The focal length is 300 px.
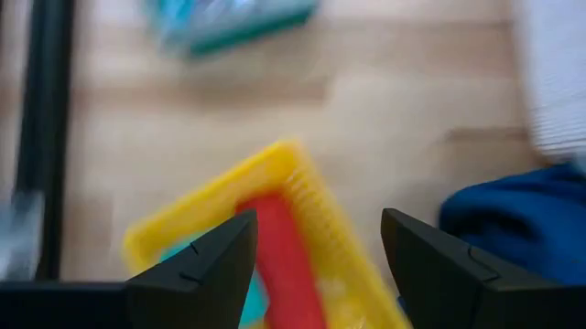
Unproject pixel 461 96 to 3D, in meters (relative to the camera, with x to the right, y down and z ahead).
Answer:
(0.142, -0.061, 0.252)

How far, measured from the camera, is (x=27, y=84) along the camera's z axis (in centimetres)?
20.4

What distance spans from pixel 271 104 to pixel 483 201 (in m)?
0.16

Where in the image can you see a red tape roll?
(281,265)

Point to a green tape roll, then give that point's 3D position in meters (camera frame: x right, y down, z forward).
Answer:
(254, 302), at (-0.024, 0.077, 0.169)

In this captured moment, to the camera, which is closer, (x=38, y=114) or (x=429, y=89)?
(x=38, y=114)

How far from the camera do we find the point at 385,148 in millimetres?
242

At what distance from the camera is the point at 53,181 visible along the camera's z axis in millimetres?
203

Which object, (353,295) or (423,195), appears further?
(423,195)

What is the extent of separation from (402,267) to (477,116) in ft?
0.71

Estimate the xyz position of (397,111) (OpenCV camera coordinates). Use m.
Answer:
(0.085, -0.046, 0.246)

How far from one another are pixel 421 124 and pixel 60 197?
0.28 metres

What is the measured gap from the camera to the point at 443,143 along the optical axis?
246mm

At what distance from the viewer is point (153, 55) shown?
0.24 m

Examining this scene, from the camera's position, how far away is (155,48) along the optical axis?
237 mm

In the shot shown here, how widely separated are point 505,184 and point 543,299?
0.17 m

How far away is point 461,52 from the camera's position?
0.26 meters

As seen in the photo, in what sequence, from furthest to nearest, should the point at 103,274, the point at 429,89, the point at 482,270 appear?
the point at 429,89, the point at 103,274, the point at 482,270

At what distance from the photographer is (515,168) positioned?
0.25m
